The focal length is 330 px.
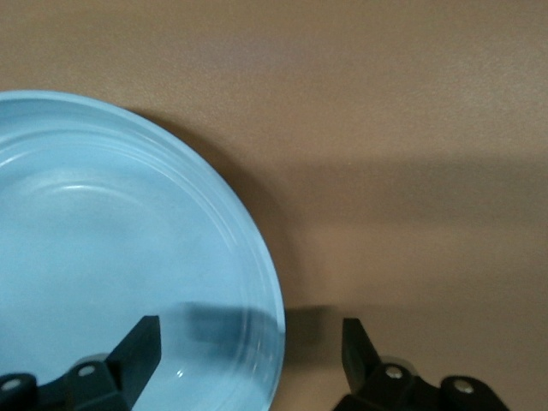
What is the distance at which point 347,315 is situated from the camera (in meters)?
0.161

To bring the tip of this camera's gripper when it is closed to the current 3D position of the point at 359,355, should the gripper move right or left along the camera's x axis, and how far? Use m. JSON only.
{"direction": "right", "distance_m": 0.041}

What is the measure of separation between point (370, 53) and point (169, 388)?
0.187 m

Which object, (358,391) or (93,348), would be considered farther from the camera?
(93,348)

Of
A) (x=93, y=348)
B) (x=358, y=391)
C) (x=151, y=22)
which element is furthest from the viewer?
(x=93, y=348)

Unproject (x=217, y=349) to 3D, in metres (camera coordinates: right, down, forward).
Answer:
(-0.029, 0.071, 0.163)

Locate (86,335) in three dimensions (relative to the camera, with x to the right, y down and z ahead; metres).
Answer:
(-0.097, 0.066, 0.168)

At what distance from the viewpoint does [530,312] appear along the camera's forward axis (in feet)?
0.505

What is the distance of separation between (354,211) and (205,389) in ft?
0.378

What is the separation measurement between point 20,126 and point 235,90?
9.5 cm

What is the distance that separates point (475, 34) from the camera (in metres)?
0.137

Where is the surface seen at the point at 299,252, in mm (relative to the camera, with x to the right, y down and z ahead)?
(11, 21, 157)

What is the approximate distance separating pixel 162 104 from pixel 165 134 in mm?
35

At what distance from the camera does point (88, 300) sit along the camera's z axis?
0.165 m

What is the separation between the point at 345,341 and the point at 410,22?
0.137 metres

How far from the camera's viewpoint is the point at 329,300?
0.525 feet

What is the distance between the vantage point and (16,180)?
0.510 feet

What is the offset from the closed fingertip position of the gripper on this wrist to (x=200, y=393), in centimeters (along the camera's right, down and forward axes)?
(-2.7, 3.4, 0.2)

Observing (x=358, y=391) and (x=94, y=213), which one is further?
(x=94, y=213)

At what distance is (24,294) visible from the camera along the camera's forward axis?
167 mm

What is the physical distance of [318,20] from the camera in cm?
14.0

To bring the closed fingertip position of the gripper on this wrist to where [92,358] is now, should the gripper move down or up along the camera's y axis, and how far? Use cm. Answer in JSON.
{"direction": "down", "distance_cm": 1.9}

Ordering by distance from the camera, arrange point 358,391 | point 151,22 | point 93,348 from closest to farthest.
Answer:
point 358,391
point 151,22
point 93,348

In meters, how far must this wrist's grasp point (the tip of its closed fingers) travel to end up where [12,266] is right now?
0.125

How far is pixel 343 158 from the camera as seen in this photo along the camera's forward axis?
0.149 m

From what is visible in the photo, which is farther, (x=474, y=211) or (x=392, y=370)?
(x=474, y=211)

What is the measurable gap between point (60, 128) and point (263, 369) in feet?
0.462
